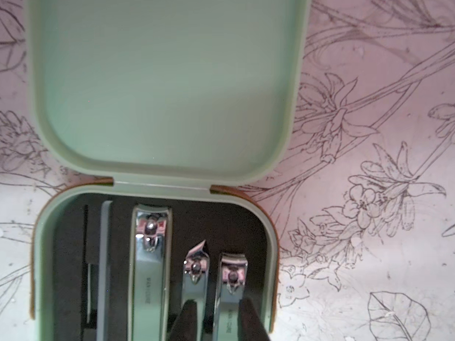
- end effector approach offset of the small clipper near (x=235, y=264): 2.4 cm.
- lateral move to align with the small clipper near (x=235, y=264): Right 0.7 cm.
